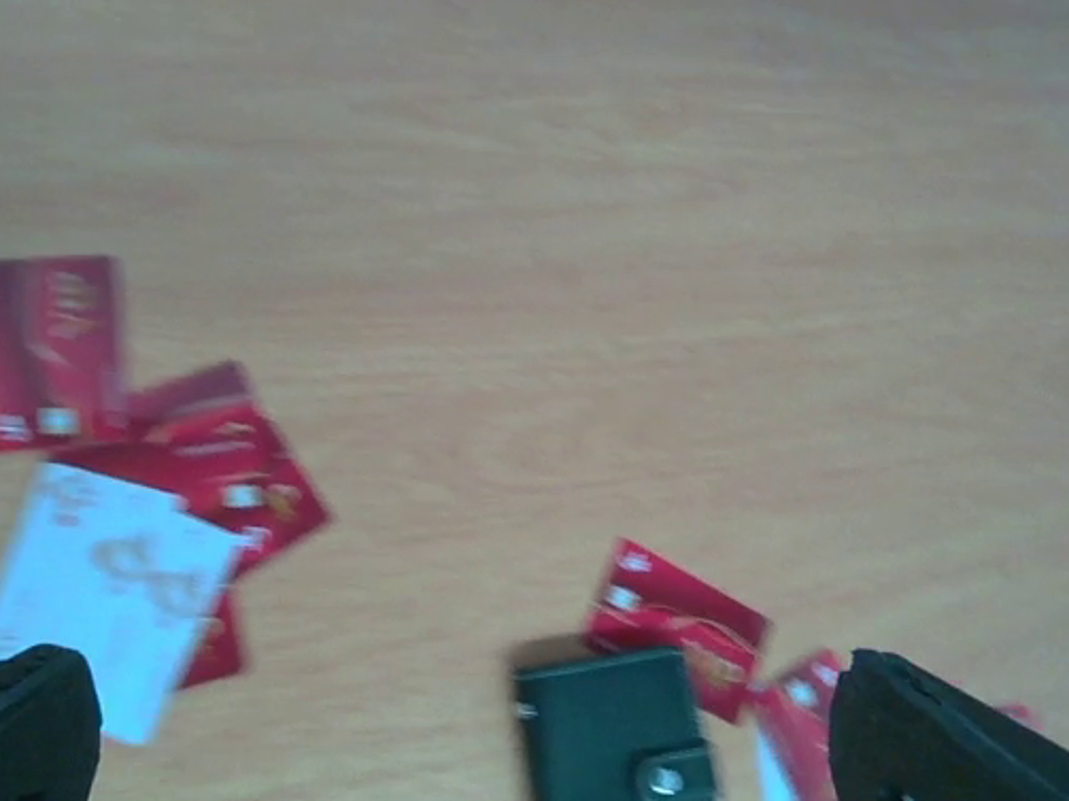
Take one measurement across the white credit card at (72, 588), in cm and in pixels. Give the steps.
Real size ≈ 8.0 cm
Edge pixels: (3, 561), (198, 638)
Size in the image = √((198 − 3)² + (638 − 561)²) = 210 px
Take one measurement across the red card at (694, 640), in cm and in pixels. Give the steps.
Real size ≈ 8.3 cm
Edge pixels: (601, 586), (752, 673)
Size in the image = √((752 − 601)² + (673 − 586)²) = 174 px
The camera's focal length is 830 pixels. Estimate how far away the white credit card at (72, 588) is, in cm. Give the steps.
Depth = focal length × real size ÷ size in the image = 830 × 8.0 ÷ 210 = 31.6 cm
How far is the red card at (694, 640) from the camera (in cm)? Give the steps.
Depth = focal length × real size ÷ size in the image = 830 × 8.3 ÷ 174 = 39.6 cm
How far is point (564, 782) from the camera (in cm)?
33.4
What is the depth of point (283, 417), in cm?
36.5
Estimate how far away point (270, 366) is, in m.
0.371
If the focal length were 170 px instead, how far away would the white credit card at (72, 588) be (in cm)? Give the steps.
Depth = focal length × real size ÷ size in the image = 170 × 8.0 ÷ 210 = 6.5 cm
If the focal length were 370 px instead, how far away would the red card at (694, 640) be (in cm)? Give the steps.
Depth = focal length × real size ÷ size in the image = 370 × 8.3 ÷ 174 = 17.6 cm
